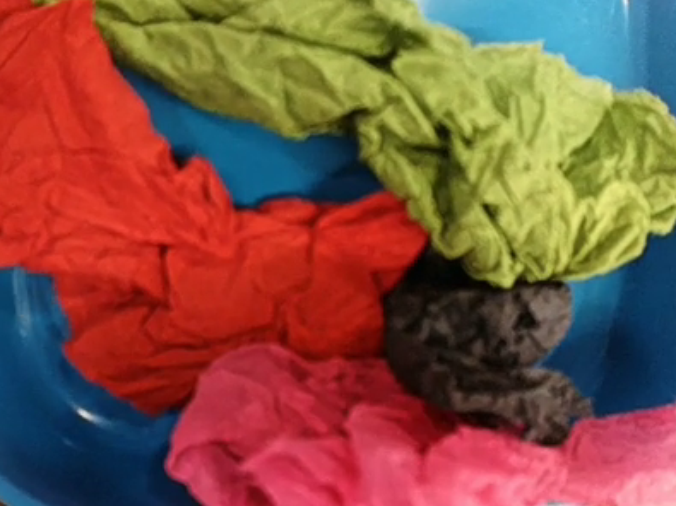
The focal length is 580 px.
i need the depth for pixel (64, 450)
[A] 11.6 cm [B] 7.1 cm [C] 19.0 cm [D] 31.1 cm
[B] 7.1 cm
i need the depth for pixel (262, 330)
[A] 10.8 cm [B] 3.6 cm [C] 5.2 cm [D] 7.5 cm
[D] 7.5 cm
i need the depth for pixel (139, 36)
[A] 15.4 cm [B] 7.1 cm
[B] 7.1 cm
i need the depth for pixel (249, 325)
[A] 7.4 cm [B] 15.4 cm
[A] 7.4 cm
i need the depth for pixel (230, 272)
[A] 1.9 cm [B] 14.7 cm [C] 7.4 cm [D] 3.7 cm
[C] 7.4 cm
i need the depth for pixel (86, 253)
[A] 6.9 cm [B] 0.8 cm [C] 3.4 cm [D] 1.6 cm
[A] 6.9 cm
